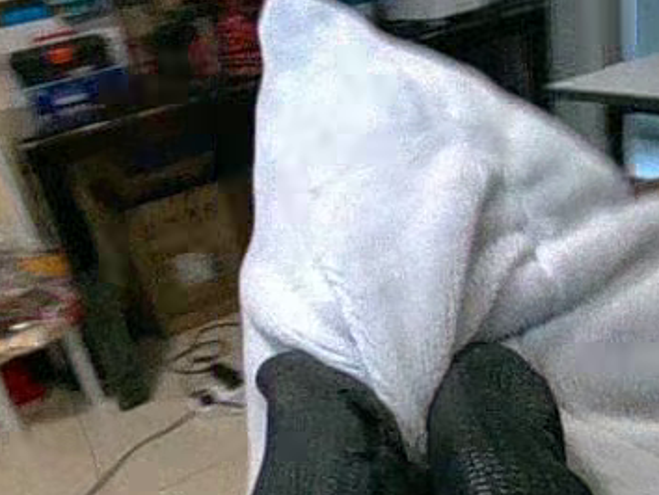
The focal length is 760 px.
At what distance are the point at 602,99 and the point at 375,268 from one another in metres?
0.92

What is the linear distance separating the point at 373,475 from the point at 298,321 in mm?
33

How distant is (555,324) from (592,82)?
942 millimetres

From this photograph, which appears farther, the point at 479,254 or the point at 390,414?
the point at 479,254

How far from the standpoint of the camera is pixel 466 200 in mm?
106

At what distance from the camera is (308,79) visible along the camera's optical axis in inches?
5.50

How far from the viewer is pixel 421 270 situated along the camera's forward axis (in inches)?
3.77

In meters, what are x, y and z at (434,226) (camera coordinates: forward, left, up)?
(0.101, -0.014, 0.003)

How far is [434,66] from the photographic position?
0.14 meters

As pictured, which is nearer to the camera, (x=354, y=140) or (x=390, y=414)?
(x=390, y=414)

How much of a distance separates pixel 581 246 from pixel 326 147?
0.142 ft

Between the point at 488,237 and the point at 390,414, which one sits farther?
the point at 488,237

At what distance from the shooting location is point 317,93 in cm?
13.6

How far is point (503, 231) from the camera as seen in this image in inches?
4.42

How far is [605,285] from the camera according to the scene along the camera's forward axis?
0.374ft

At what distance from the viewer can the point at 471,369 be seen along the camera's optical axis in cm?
8.0

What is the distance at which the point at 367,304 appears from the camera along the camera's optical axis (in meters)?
0.09

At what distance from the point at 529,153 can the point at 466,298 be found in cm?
3.5

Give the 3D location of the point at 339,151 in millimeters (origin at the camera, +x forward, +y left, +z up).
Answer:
(123, -2, 15)

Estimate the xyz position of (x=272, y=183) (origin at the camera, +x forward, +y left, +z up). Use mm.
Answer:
(128, 10, 11)
